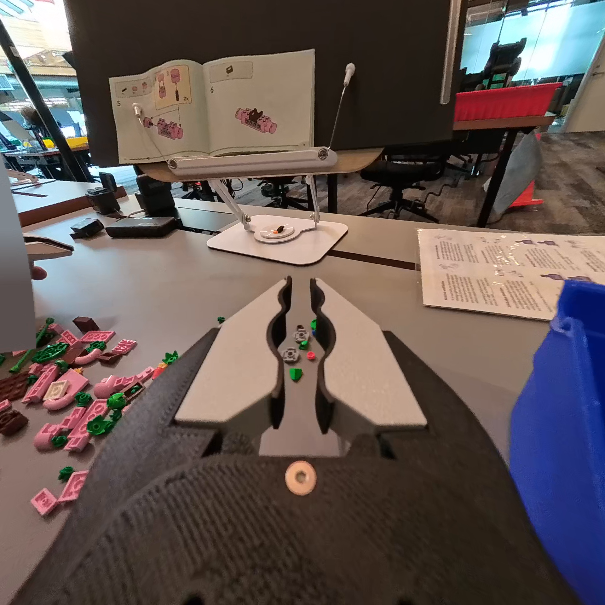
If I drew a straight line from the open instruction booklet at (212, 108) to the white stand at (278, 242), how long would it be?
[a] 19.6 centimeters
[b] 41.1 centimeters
[a]
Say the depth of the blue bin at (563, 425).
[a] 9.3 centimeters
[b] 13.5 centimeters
[a]
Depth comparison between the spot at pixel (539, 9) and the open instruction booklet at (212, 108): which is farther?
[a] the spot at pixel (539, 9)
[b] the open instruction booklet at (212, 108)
[a]
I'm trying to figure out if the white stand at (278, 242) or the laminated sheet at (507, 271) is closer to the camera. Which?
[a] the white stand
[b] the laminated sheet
[b]
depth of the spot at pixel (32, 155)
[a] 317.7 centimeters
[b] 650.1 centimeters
[a]
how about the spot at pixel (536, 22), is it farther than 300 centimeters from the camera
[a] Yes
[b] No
[a]
